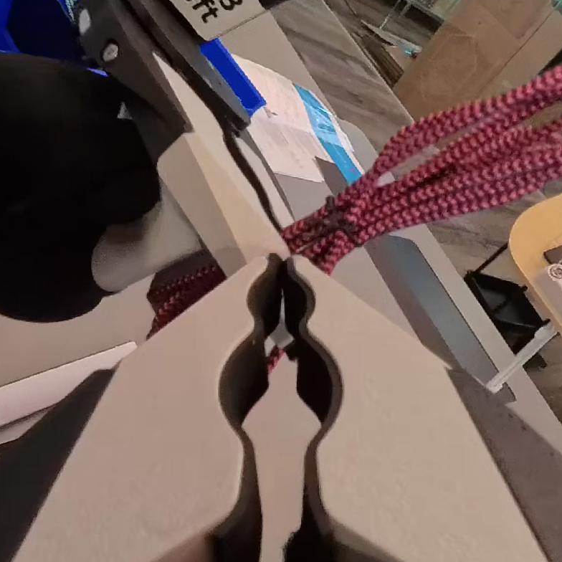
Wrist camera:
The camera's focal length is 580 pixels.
Measured from the camera, the spot at pixel x=368, y=369 is 9.4 cm away.
The camera is separated from the spot at pixel x=401, y=485 by 7.3 cm.
Looking through the camera, the spot at pixel x=396, y=149 is about 15.4 cm away.
Along the camera's viewing axis, the spot at pixel x=383, y=479 is 7.4 cm out.
From the lens, the spot at pixel x=494, y=552 is about 6.5 cm away.
Checking the spot at pixel x=77, y=326 against the spot at pixel x=467, y=173, the one with less depth is the spot at pixel x=467, y=173.
The spot at pixel x=494, y=552 and the spot at pixel x=77, y=326 are 36.2 cm apart.
distance from the spot at pixel x=467, y=173 to the spot at pixel x=368, y=369 is roughly 7.7 cm
